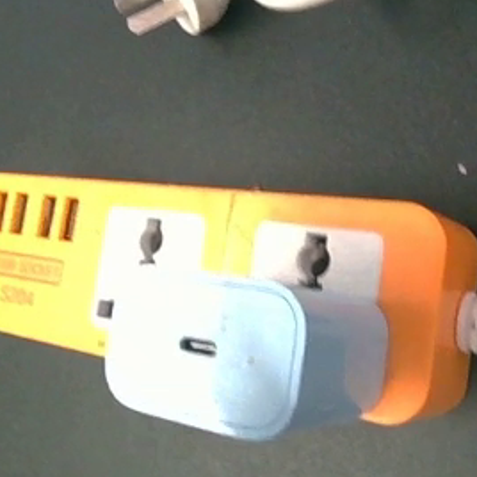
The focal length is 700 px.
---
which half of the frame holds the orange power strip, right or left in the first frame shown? left
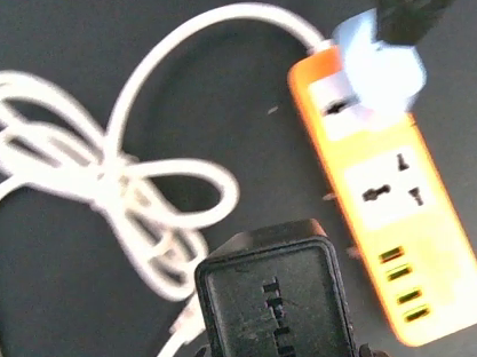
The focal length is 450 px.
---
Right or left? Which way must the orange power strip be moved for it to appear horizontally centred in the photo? left
